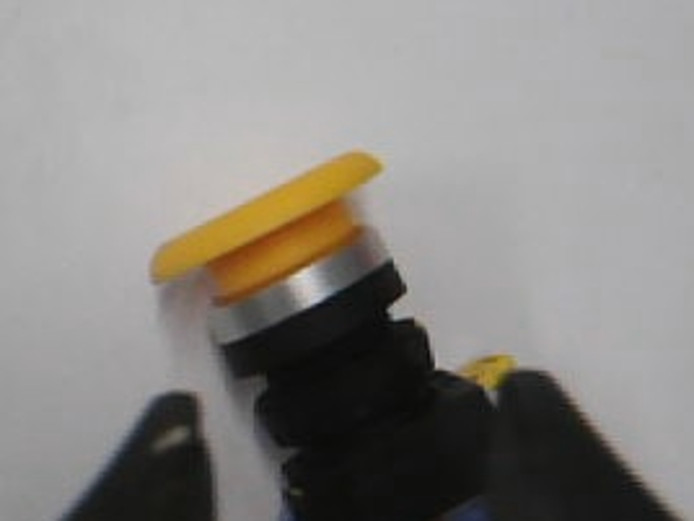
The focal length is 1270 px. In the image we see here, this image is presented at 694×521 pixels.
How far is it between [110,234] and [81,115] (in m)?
0.019

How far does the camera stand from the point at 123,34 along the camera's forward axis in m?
0.197

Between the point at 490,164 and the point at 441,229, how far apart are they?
1.3cm

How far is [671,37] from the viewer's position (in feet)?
0.688

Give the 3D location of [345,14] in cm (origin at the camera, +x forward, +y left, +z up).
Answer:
(20.3, 0.0, 4.0)

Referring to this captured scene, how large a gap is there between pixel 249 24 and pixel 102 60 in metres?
0.024

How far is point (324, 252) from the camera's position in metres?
0.163

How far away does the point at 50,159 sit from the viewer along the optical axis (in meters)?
0.196

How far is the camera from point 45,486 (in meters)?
0.196

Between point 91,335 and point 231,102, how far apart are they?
0.042 meters

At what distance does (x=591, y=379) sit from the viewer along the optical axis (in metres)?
0.208

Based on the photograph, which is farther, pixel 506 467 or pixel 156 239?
pixel 156 239

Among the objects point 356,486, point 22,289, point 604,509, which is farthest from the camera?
point 22,289

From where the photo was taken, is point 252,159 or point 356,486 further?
point 252,159

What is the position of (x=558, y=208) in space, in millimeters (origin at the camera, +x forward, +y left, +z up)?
(207, -34, 8)

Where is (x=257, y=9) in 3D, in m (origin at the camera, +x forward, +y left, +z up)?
(0.200, 0.014, 0.040)

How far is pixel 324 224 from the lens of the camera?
164 millimetres

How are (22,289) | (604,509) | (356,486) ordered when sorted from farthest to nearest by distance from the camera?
(22,289), (356,486), (604,509)

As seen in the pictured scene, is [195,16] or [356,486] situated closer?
[356,486]

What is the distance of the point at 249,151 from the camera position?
0.200 metres

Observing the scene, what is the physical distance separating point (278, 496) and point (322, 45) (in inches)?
2.77

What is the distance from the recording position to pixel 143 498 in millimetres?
93
